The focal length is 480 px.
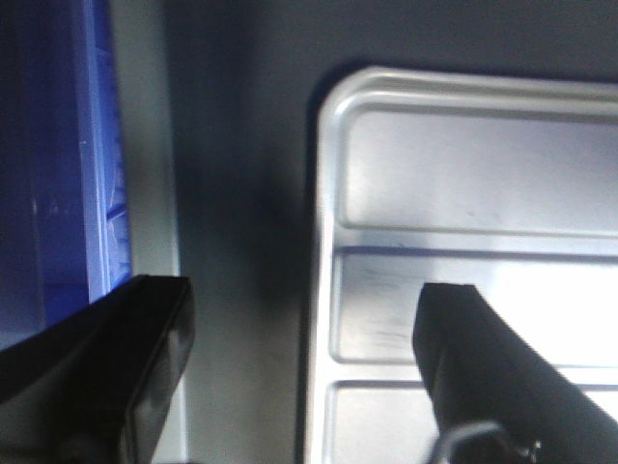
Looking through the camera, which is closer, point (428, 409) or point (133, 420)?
point (133, 420)

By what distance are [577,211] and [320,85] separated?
9.1 cm

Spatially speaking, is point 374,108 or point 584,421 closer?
point 584,421

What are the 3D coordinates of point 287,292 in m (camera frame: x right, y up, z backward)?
(-0.004, -0.026, -0.154)

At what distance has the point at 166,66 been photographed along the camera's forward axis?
0.450 feet

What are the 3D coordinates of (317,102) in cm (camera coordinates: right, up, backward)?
(0.5, 3.1, -13.7)

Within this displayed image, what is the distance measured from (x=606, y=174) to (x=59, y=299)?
0.20m

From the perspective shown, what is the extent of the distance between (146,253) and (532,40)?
0.13 m

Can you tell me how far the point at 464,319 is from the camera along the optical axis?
0.10 metres

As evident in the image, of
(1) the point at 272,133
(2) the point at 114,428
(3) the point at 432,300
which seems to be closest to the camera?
(2) the point at 114,428

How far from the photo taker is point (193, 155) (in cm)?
14.4

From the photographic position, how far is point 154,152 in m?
0.14

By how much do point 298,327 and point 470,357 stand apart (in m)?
0.08

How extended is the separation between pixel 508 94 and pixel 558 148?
0.03m

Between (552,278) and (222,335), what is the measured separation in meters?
0.11

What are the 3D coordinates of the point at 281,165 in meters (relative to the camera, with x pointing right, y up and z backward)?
(-0.005, 0.014, -0.142)

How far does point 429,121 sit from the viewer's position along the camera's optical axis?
5.53 inches

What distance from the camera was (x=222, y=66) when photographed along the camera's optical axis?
0.14 m

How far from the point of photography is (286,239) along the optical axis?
0.15 metres

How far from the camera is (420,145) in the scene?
0.465ft

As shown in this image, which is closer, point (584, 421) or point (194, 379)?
point (584, 421)

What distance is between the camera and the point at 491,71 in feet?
0.45

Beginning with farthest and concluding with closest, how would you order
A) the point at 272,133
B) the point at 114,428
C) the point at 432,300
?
the point at 272,133
the point at 432,300
the point at 114,428
